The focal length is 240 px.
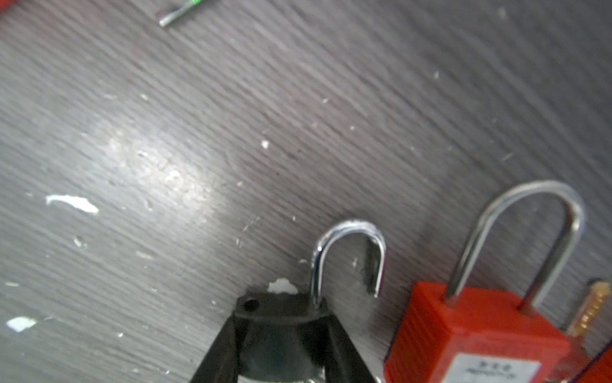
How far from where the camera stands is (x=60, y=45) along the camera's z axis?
0.190 ft

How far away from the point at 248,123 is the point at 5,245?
95 mm

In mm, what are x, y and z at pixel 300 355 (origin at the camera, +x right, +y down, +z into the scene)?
(-2, 50, 82)

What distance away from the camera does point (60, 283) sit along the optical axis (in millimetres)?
82

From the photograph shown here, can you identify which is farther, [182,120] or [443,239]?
[443,239]

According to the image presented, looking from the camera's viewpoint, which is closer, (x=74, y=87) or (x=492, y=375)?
(x=74, y=87)

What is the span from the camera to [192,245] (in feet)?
0.267

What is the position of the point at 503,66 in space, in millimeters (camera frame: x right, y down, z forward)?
(53, -32, 71)

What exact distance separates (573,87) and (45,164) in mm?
155

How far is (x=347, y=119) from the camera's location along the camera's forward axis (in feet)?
0.236

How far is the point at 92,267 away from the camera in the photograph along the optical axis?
0.081m

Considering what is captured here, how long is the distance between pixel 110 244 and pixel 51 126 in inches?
1.51

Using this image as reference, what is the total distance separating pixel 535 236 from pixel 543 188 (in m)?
0.029

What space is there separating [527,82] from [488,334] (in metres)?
0.068

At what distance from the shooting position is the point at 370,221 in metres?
0.084

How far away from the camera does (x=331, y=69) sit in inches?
2.63

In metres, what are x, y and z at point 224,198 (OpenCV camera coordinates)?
(-0.027, 0.002, 0.077)

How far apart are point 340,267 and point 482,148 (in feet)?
0.184

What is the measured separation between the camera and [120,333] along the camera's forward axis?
0.092 metres

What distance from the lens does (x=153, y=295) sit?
3.44 inches

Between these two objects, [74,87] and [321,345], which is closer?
[74,87]
